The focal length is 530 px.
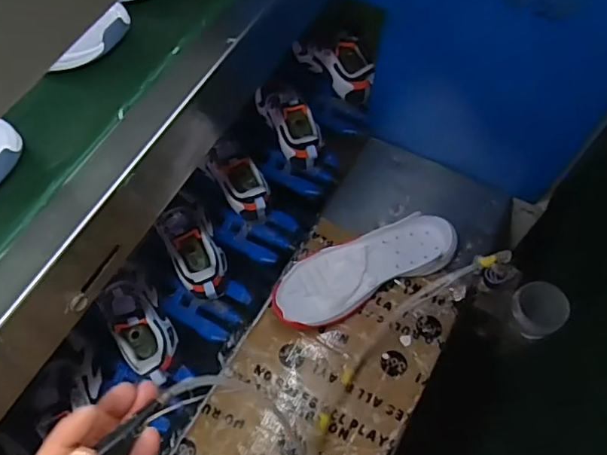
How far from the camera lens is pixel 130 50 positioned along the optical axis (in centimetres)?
43.3

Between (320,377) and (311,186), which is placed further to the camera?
(311,186)

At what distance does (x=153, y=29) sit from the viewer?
0.44m

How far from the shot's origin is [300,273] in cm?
71.1

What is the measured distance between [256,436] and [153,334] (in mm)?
179

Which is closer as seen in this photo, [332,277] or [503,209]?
[332,277]

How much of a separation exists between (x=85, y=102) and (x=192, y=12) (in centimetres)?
12.1

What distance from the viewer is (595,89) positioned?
1.928 feet

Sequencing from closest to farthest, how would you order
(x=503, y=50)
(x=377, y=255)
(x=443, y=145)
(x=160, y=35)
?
(x=160, y=35) → (x=503, y=50) → (x=377, y=255) → (x=443, y=145)

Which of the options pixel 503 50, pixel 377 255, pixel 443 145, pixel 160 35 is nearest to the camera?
pixel 160 35

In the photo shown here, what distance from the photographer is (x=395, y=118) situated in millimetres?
804

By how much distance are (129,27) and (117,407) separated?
0.954ft

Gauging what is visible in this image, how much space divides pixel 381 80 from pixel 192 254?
351 millimetres

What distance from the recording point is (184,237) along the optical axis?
69.6cm

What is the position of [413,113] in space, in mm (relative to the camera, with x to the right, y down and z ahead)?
(161, -167, 788)

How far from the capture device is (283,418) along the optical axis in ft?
2.11

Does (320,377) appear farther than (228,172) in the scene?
No

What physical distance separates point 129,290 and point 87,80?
1.169ft

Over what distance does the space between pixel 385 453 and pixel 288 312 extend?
19.9 cm

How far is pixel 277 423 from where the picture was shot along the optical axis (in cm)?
64.1

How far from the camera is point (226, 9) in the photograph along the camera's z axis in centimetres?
45.7

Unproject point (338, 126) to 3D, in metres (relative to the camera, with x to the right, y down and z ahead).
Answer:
(0.057, -0.168, 0.882)

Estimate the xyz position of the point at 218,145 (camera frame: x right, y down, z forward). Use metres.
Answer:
(-0.122, -0.116, 0.740)
